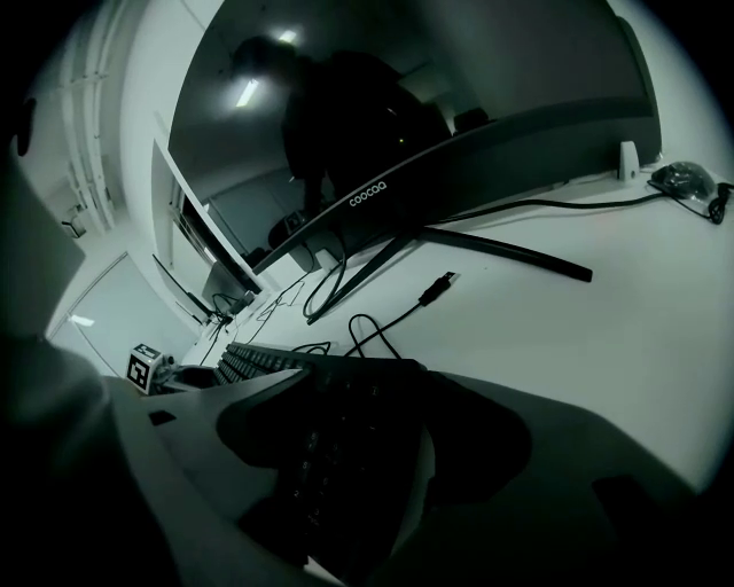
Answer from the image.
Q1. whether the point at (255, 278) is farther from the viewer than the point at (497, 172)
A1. yes

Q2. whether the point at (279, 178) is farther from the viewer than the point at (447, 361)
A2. yes

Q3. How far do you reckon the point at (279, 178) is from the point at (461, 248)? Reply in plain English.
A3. ~23.3 cm

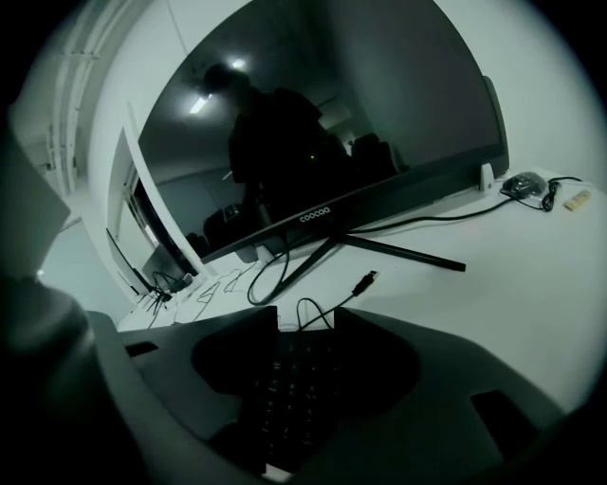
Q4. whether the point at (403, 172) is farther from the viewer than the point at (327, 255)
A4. no

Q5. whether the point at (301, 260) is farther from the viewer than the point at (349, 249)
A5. yes

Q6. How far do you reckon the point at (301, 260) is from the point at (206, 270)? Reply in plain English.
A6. ~59.8 cm

